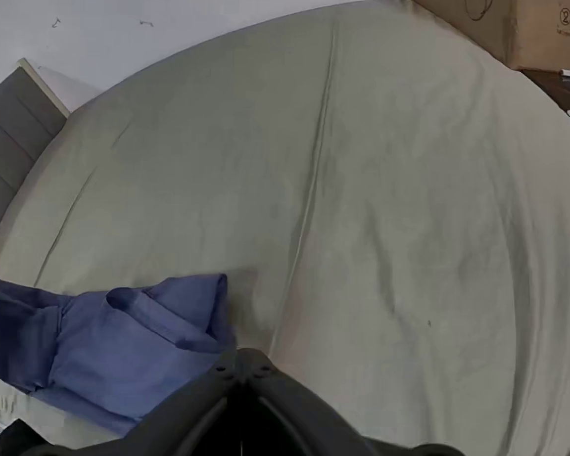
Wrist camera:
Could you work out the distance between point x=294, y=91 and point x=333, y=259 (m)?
0.329 m
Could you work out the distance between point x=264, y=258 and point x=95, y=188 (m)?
0.413 m
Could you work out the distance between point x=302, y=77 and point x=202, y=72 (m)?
0.317 m
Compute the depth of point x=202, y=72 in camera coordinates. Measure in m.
0.641 m
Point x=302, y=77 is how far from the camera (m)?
0.481 m
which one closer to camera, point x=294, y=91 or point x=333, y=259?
point x=333, y=259
